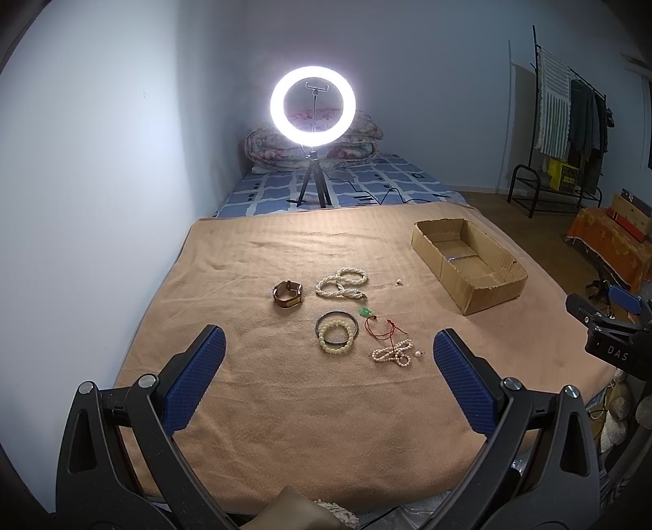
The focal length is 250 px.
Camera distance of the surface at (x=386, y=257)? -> 57.5 cm.
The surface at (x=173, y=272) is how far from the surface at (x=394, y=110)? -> 175.2 cm.
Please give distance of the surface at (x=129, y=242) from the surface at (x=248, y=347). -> 33.2 cm.
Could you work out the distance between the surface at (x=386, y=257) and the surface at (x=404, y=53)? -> 170.0 cm.
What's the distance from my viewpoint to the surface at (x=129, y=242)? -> 40.4 cm.
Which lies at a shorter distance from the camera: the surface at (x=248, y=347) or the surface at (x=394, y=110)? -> The surface at (x=248, y=347).
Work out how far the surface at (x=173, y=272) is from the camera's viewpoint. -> 53.5 cm.
